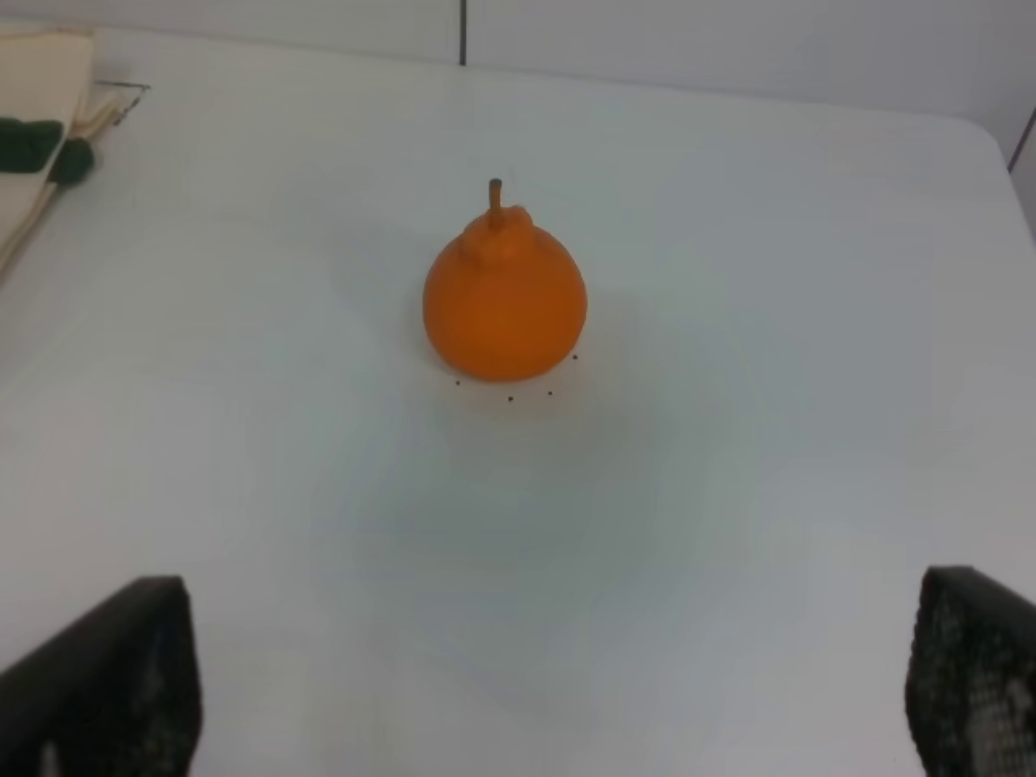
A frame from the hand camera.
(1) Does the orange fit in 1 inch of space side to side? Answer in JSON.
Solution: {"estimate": false}
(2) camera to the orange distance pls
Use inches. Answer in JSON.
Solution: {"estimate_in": 16.8}
